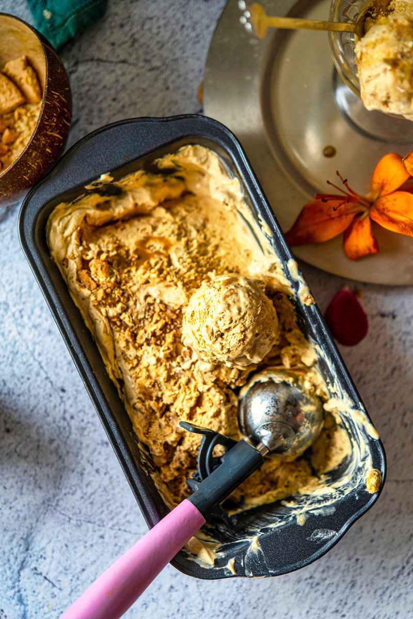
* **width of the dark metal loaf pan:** 14 cm
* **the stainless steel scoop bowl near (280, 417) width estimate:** 5 cm
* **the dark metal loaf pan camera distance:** 33 cm
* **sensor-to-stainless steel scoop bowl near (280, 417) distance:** 33 cm
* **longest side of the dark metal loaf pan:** 27 cm
